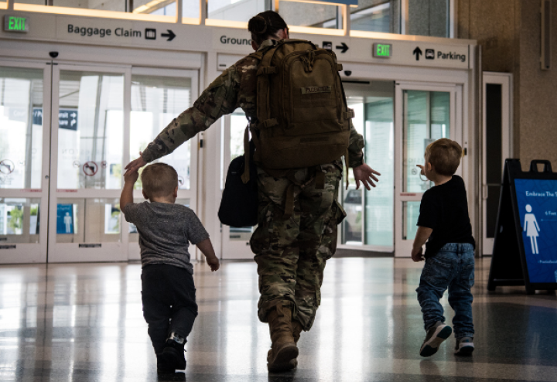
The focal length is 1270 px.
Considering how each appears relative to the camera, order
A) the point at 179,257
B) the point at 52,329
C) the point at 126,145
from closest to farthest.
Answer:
the point at 179,257
the point at 52,329
the point at 126,145

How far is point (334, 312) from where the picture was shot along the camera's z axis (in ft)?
27.6

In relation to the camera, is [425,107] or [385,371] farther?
[425,107]

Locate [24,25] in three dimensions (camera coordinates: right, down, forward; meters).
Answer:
(-3.05, -1.99, 15.29)

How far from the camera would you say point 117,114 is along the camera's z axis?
1658cm

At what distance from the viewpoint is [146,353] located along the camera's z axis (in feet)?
19.5

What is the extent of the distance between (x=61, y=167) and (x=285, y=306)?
37.5 feet

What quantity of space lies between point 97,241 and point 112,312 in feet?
26.4

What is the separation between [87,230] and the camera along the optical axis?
16.3m

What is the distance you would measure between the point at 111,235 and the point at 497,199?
625cm

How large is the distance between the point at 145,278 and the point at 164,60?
38.4 feet

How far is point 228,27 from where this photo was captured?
16.9 metres

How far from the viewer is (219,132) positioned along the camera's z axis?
17.0 metres

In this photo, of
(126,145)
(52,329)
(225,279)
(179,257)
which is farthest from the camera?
(126,145)

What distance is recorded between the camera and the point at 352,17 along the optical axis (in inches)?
722

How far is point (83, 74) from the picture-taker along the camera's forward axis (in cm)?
1631

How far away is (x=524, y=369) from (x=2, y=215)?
1126cm

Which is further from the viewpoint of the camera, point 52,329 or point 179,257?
point 52,329

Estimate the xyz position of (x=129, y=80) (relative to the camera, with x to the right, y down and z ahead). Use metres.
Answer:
(-1.93, -1.43, 16.52)

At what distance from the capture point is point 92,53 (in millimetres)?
16141

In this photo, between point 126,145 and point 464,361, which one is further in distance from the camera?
point 126,145

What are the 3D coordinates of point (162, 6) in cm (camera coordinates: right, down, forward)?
(-151, -242, 1667)

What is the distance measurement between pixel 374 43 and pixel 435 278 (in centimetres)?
1224
